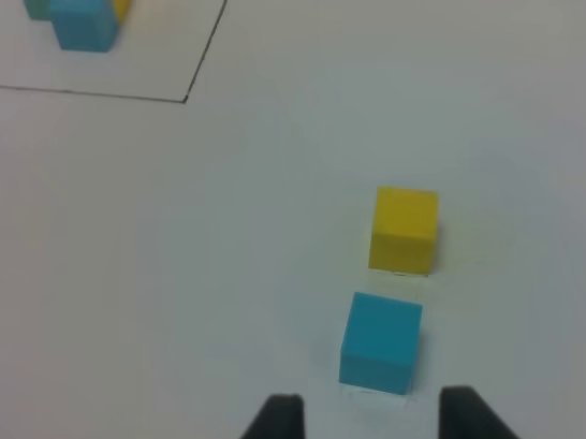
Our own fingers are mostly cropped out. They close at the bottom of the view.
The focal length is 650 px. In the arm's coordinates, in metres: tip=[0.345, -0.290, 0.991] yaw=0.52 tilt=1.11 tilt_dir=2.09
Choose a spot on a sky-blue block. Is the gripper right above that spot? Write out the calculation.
Sky-blue block: at (379, 351)
Where the gripper would land: below the picture
Error right in the picture ≈ 0.026 m
Error up in the picture ≈ 0.142 m
Picture right, in the arm's axes = (cos(yaw), sin(yaw)) = (cos(0.52), sin(0.52)) = (0.868, 0.497)
Picture up, in the arm's axes = (-sin(yaw), cos(yaw)) = (-0.497, 0.868)
Move = error right × picture right + error up × picture up = 0.026 × (0.868, 0.497) + 0.142 × (-0.497, 0.868) = (-0.048, 0.136) m
New position = tip + move = (0.345, -0.290) + (-0.048, 0.136) = (0.297, -0.154) m
Distance to move = √((-0.048)² + 0.136²) = 0.144 m
Lined up (within 0.02 m)? 0.144 ≥ 0.02, so no
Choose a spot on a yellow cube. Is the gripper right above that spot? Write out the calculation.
Yellow cube: at (405, 220)
Where the gripper would land: below the picture
Error right in the picture ≈ 0.047 m
Error up in the picture ≈ 0.235 m
Picture right, in the arm's axes = (cos(yaw), sin(yaw)) = (cos(0.52), sin(0.52)) = (0.868, 0.497)
Picture up, in the arm's axes = (-sin(yaw), cos(yaw)) = (-0.497, 0.868)
Move = error right × picture right + error up × picture up = 0.047 × (0.868, 0.497) + 0.235 × (-0.497, 0.868) = (-0.076, 0.227) m
New position = tip + move = (0.345, -0.290) + (-0.076, 0.227) = (0.269, -0.063) m
Distance to move = √((-0.076)² + 0.227²) = 0.239 m
Lined up (within 0.02 m)? 0.239 ≥ 0.02, so no
